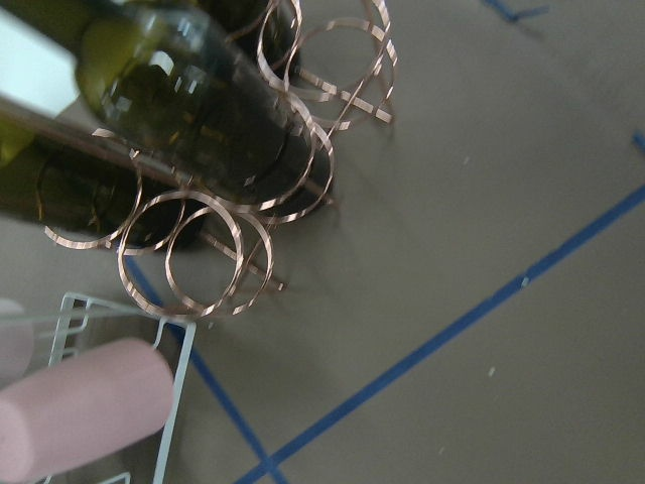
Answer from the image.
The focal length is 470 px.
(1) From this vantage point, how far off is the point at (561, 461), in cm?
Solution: Maybe 34.7 centimetres.
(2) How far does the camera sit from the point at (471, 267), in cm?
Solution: 37.3 centimetres.
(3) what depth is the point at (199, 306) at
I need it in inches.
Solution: I'd say 16.5 inches.
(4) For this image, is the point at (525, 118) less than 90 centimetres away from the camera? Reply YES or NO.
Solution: YES
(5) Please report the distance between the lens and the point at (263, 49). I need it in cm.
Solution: That's 35.5 centimetres.
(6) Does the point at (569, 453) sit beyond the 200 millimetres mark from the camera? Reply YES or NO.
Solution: YES
